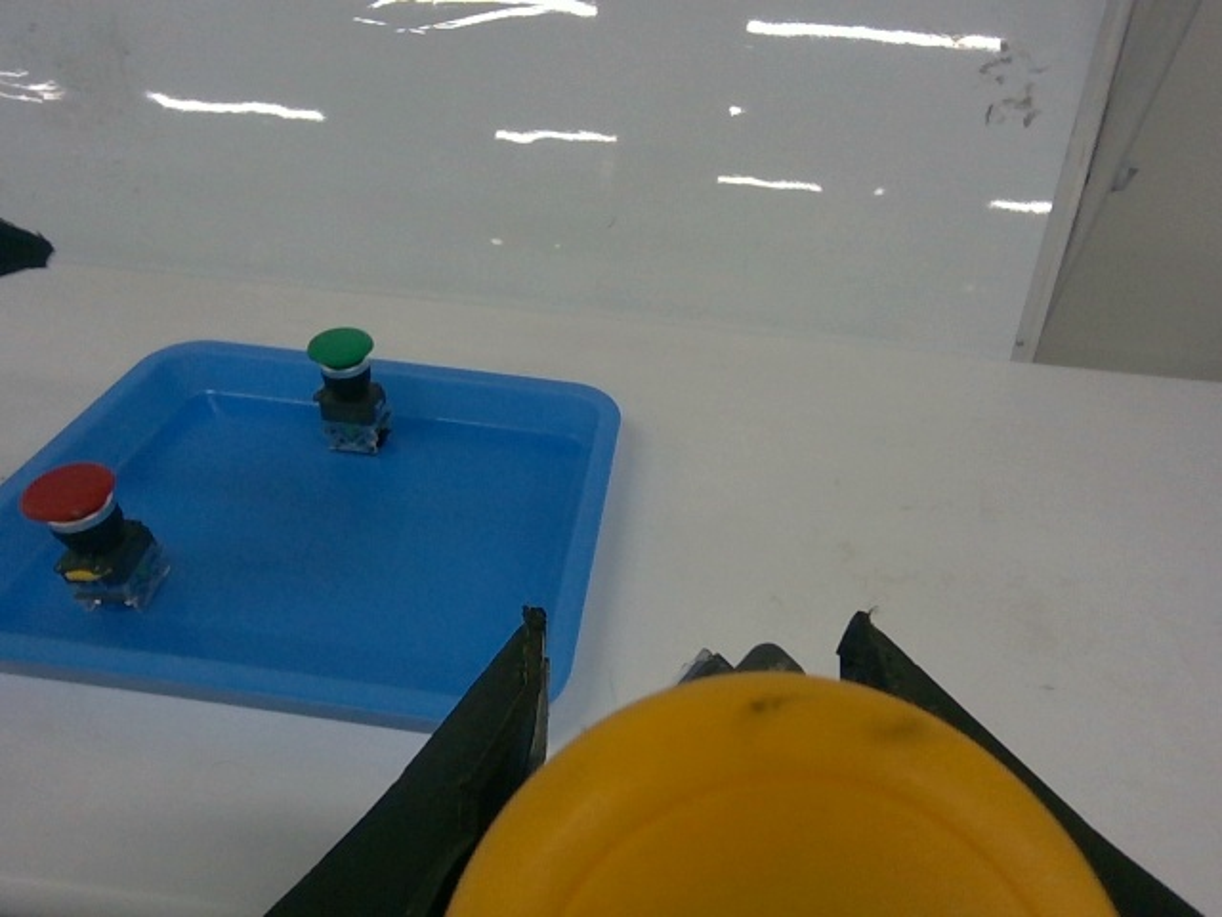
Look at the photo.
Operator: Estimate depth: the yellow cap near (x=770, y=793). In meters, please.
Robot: Around 0.062 m.
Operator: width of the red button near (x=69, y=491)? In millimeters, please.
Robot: Probably around 38 mm.
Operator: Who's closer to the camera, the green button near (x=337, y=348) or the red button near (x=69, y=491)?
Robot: Pretty sure it's the red button.
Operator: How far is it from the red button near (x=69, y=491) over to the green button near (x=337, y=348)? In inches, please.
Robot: About 6.2 in.
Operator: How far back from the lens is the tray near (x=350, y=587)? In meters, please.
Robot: Roughly 0.417 m.
